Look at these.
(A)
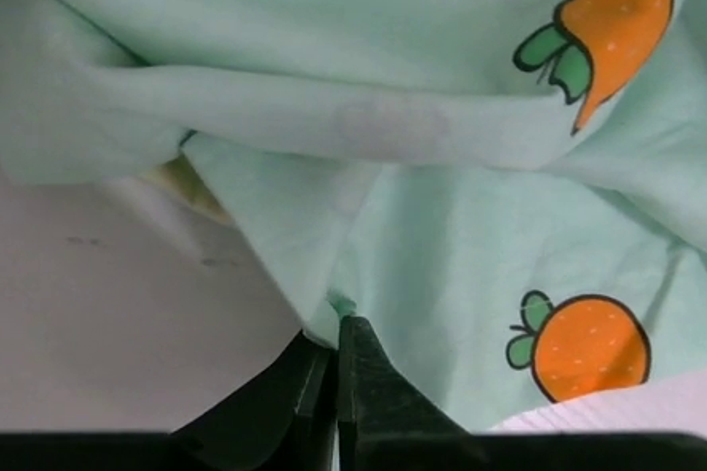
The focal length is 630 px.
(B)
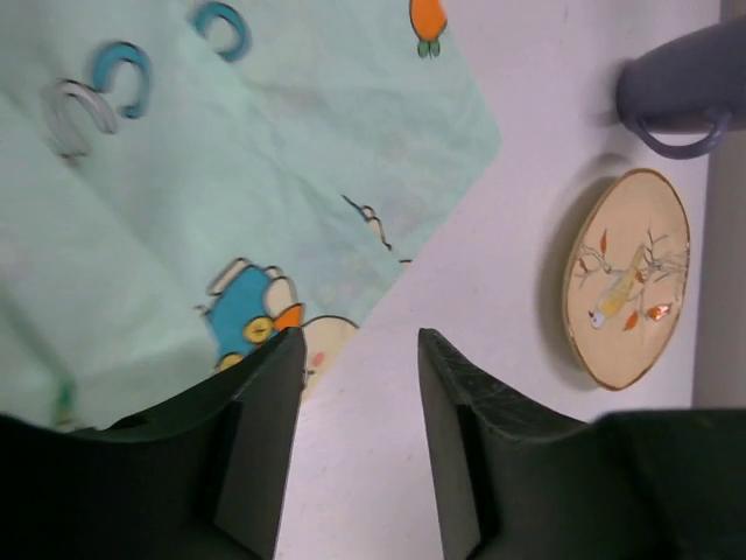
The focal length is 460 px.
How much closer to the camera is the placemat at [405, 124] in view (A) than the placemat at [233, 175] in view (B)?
126 millimetres
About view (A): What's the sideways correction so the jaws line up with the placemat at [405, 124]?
Right: 13 millimetres
